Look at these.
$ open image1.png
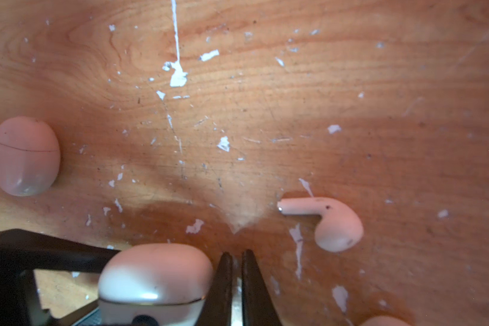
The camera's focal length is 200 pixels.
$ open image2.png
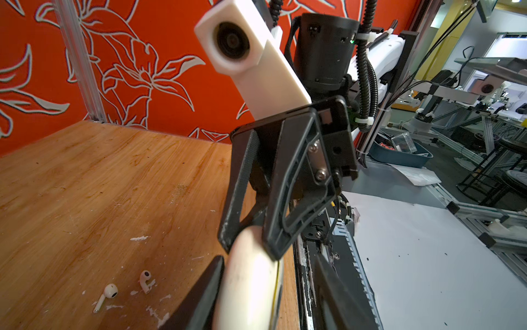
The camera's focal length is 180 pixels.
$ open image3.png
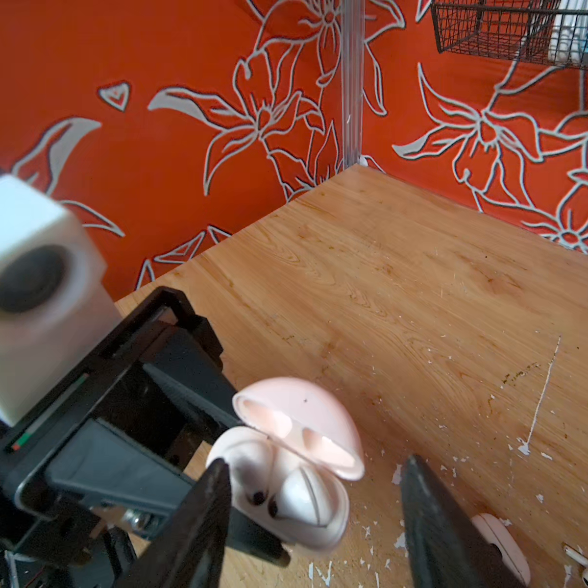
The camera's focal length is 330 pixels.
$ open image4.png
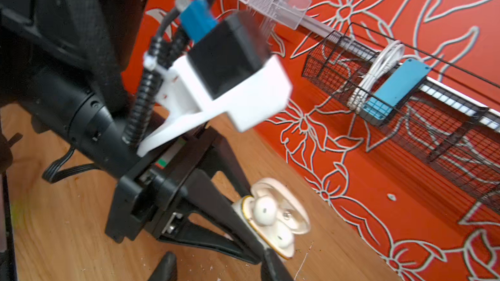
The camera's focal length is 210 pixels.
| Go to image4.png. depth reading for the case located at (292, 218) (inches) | 6.5 |
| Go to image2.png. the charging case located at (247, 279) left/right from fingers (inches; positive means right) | -0.3 |
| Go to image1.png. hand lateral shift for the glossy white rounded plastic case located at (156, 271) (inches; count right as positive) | -1.4 |
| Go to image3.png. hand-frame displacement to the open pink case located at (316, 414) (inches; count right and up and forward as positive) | 0.0, 0.3, 0.6 |
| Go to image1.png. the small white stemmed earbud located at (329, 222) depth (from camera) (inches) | 3.0 |
